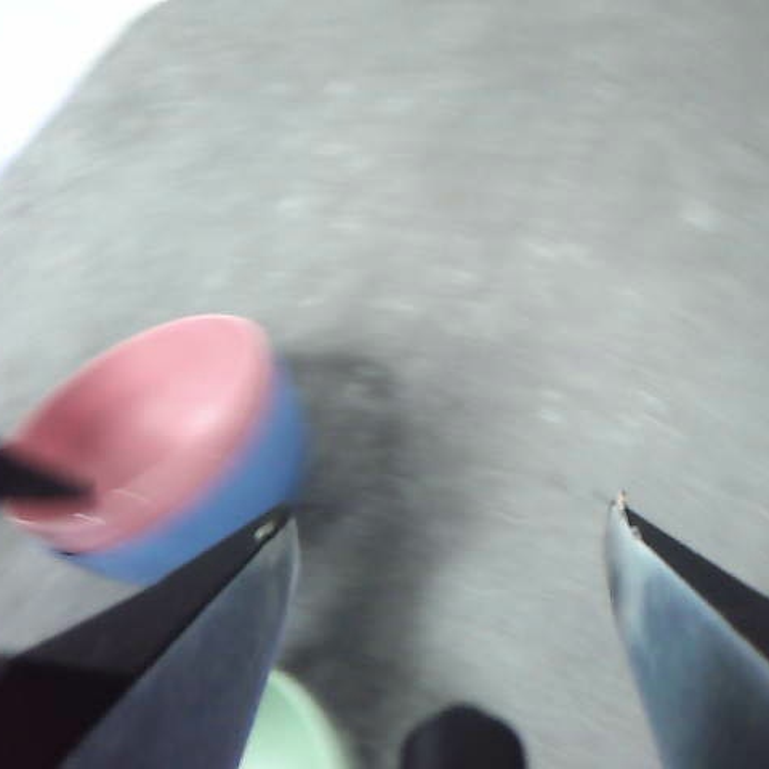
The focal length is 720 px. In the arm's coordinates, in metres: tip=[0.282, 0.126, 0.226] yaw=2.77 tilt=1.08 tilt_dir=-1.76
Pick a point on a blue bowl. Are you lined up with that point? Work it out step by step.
Blue bowl: at (231, 499)
Spot straight below the gripper: (612, 765)
Error right in the image ≈ -0.144 m
Error up in the image ≈ 0.097 m
Image right, in the arm's axes = (cos(yaw), sin(yaw)) = (cos(2.77), sin(2.77)) = (-0.932, 0.363)
Image up, in the arm's axes = (-sin(yaw), cos(yaw)) = (-0.363, -0.932)
Move = error right × image right + error up × image up = -0.144 × (-0.932, 0.363) + 0.097 × (-0.363, -0.932) = (0.099, -0.143) m
New position = tip + move = (0.282, 0.126) + (0.099, -0.143) = (0.381, -0.017) m
Length of the move = √(0.099² + (-0.143)²) = 0.174 m
Lined up (within 0.02 m)? 0.174 ≥ 0.02, so no
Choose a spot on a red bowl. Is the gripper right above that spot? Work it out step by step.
Red bowl: at (141, 417)
Spot straight below the gripper: (612, 765)
Error right in the image ≈ -0.232 m
Error up in the image ≈ 0.176 m
Image right, in the arm's axes = (cos(yaw), sin(yaw)) = (cos(2.77), sin(2.77)) = (-0.932, 0.363)
Image up, in the arm's axes = (-sin(yaw), cos(yaw)) = (-0.363, -0.932)
Move = error right × image right + error up × image up = -0.232 × (-0.932, 0.363) + 0.176 × (-0.363, -0.932) = (0.152, -0.248) m
New position = tip + move = (0.282, 0.126) + (0.152, -0.248) = (0.434, -0.122) m
Length of the move = √(0.152² + (-0.248)²) = 0.291 m
Lined up (within 0.02 m)? 0.291 ≥ 0.02, so no
